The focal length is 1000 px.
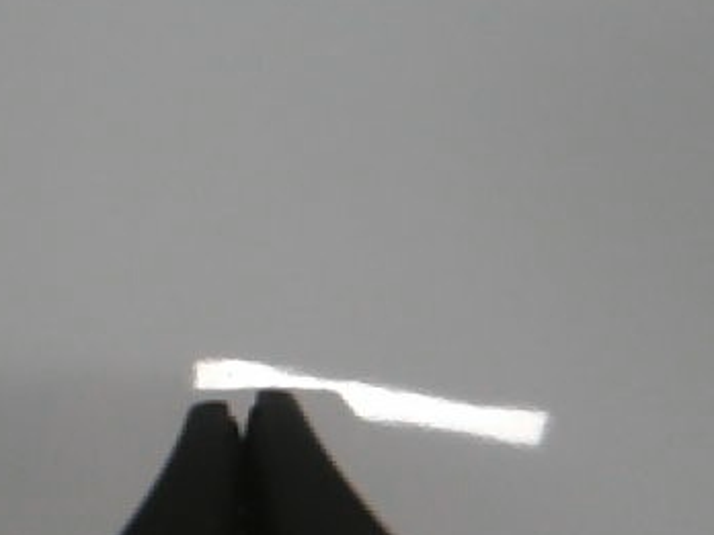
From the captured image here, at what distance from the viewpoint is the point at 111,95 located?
8.25 inches

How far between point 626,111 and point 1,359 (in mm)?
139

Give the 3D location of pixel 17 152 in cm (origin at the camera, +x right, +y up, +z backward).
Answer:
(-7.2, 2.4, -20.7)

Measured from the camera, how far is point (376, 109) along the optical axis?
0.213 m

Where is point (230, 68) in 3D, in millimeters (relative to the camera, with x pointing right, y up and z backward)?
(-27, 43, -212)

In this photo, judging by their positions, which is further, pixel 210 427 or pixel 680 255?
pixel 680 255

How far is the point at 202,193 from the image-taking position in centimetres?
20.9

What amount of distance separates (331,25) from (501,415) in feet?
0.290

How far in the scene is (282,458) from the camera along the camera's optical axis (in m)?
0.098

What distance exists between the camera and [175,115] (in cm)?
21.0

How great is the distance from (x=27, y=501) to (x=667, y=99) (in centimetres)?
15.4

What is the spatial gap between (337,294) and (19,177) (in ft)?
0.235

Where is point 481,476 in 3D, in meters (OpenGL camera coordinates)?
(0.024, -0.041, -0.207)

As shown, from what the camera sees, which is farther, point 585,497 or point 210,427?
point 585,497

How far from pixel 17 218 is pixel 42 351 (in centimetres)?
2.8

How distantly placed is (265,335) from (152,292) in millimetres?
25

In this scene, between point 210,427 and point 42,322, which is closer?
point 210,427

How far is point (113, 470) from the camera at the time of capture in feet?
0.662

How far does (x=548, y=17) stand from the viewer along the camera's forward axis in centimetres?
21.7

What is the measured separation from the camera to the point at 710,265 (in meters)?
0.214

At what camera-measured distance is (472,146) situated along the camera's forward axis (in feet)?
0.700
